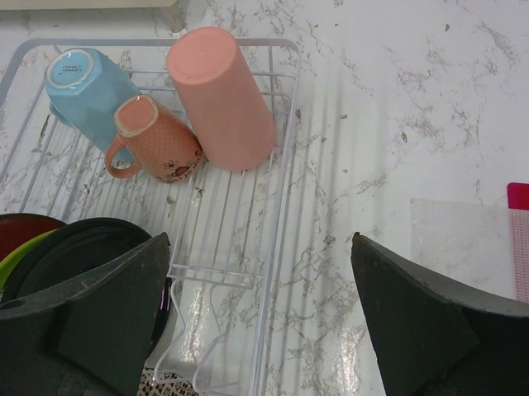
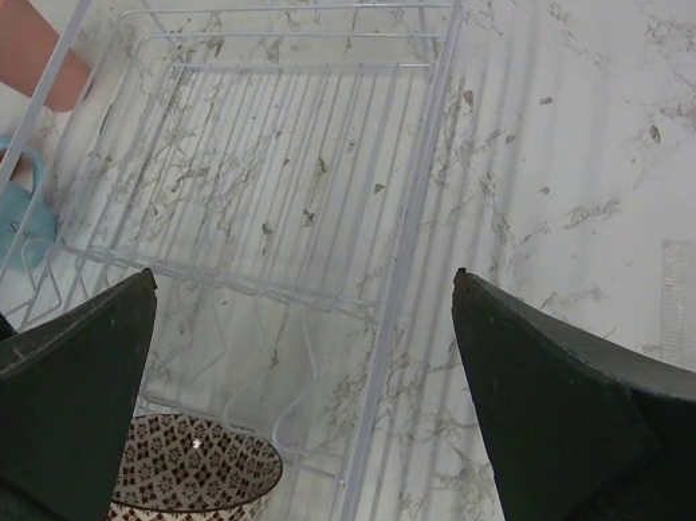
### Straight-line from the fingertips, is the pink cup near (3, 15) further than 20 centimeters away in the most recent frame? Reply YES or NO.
YES.

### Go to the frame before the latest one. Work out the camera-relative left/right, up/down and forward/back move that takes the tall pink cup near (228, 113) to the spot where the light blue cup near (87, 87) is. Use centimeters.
Left by 13.1 centimeters, up by 2.9 centimeters and forward by 1.4 centimeters.

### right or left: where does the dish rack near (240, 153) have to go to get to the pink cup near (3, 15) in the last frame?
Left.

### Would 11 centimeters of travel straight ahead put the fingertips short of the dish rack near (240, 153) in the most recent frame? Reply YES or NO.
YES.

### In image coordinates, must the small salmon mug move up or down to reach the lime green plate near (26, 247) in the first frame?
Down.

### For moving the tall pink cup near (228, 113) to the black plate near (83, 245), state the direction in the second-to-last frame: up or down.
Down.

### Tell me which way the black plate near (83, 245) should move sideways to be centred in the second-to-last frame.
Right.

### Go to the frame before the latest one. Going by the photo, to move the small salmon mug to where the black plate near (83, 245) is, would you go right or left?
Left.

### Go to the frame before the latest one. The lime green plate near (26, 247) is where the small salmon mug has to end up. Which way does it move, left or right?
Left.

